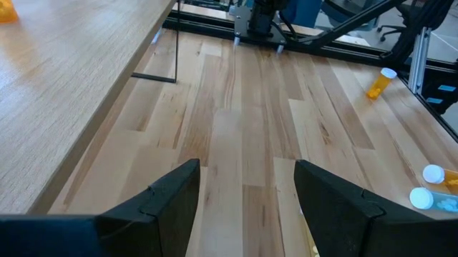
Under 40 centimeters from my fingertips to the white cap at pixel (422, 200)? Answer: Yes
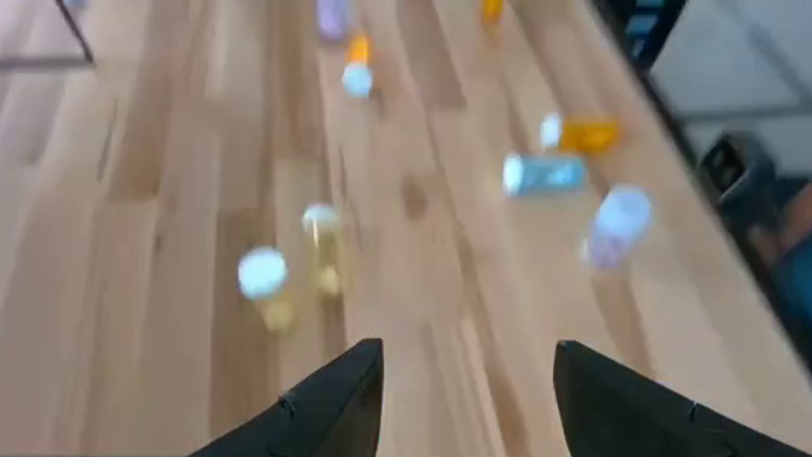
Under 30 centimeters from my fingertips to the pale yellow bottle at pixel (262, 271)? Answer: Yes
